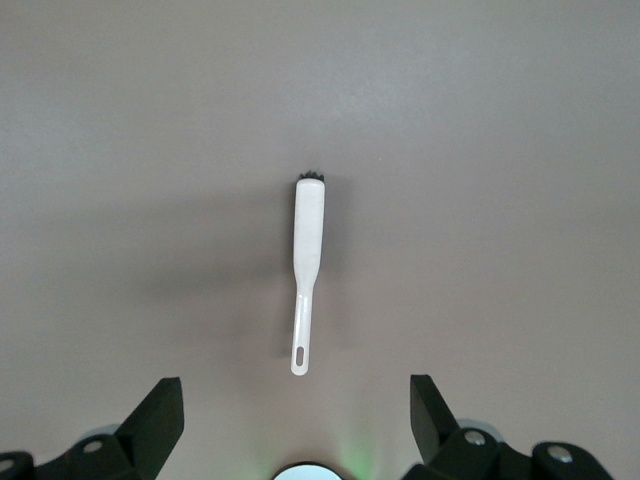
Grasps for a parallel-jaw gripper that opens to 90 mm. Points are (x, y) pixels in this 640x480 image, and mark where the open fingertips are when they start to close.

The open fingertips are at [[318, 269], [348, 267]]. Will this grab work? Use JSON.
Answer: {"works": false, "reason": "finger_hits_object"}

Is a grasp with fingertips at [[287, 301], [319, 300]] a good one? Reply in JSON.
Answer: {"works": true}

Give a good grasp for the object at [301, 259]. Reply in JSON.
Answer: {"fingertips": [[287, 270], [324, 272]]}

